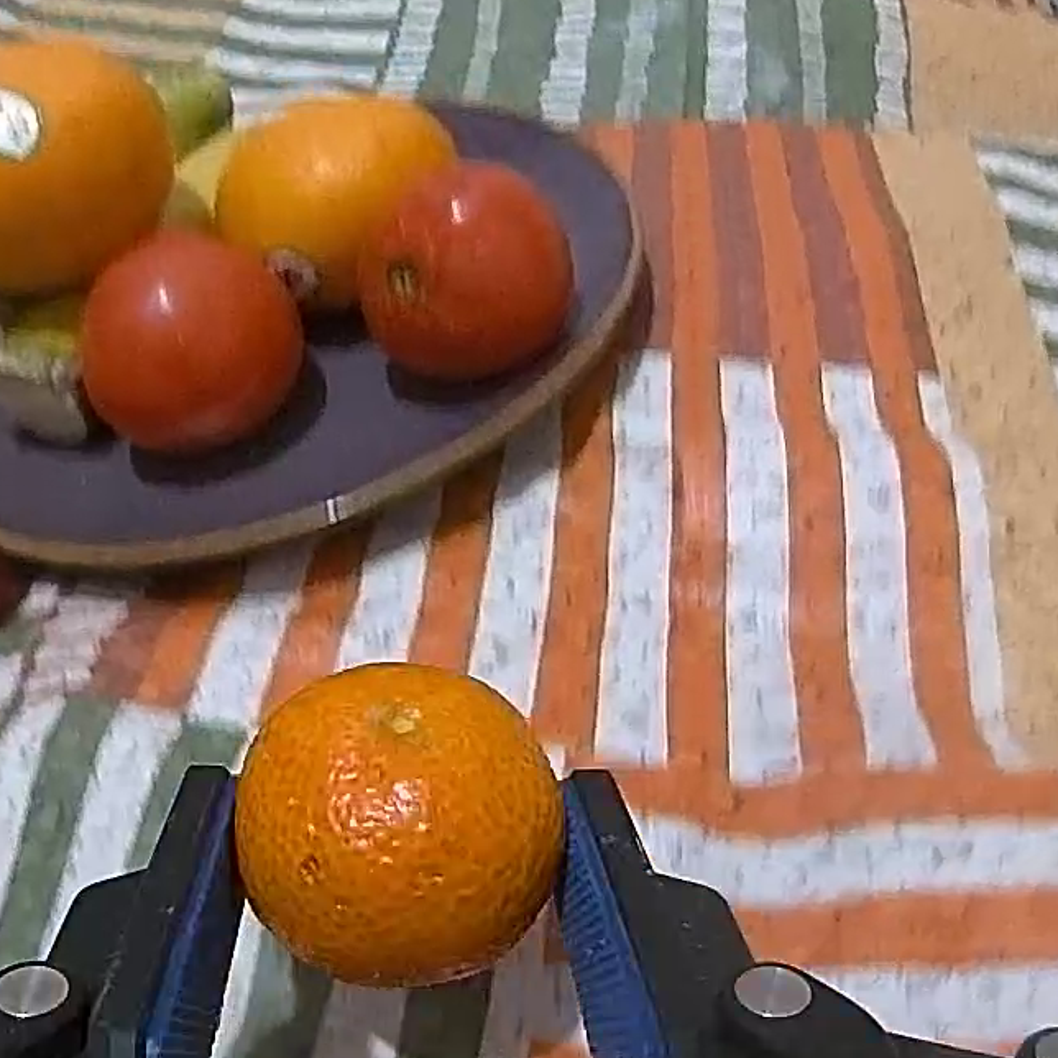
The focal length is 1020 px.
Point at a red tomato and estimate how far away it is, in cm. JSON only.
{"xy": [186, 322], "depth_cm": 20.0}
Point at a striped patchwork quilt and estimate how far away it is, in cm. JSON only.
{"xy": [979, 611], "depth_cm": 16.9}
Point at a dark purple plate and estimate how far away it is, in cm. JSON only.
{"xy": [30, 493], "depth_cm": 22.4}
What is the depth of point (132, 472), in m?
0.230
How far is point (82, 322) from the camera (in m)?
0.214
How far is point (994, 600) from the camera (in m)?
0.169
